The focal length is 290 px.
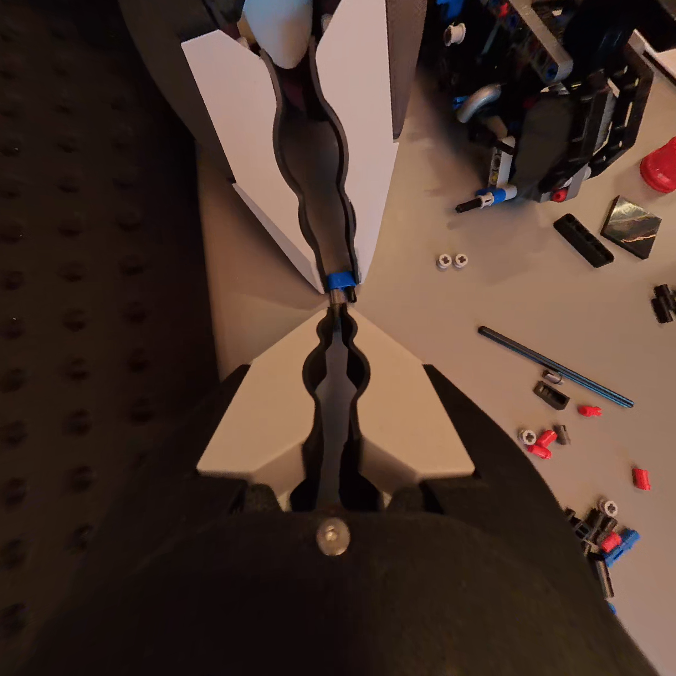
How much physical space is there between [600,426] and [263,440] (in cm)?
19.1

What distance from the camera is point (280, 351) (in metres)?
0.100

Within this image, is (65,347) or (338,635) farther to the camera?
(65,347)

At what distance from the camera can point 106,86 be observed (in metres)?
0.143

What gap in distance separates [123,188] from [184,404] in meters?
0.107

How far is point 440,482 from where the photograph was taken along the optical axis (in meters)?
0.062

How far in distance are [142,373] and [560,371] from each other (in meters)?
0.212

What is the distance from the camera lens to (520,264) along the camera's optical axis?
17.6 centimetres

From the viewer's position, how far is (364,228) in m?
0.130

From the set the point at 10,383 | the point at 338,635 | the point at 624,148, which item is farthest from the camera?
the point at 624,148

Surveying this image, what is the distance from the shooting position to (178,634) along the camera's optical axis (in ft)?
0.128

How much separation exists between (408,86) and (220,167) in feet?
0.245

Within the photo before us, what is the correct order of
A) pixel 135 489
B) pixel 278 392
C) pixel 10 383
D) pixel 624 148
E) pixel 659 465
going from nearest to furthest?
pixel 135 489
pixel 278 392
pixel 10 383
pixel 624 148
pixel 659 465

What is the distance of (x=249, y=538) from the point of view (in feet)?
0.160

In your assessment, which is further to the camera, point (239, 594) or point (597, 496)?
point (597, 496)

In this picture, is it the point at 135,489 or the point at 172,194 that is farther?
the point at 172,194

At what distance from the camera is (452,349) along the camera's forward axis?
0.161 metres

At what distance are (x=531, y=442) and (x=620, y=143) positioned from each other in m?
0.152

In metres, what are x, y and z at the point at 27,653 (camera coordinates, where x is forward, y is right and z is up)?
(0.100, -0.109, -0.111)

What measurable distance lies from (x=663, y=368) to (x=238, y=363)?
24.7 centimetres

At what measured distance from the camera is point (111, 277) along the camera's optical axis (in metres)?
0.128

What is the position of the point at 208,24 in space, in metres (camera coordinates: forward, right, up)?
(0.089, -0.040, 0.097)

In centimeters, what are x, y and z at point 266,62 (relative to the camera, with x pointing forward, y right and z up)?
(9.5, -2.4, 9.1)
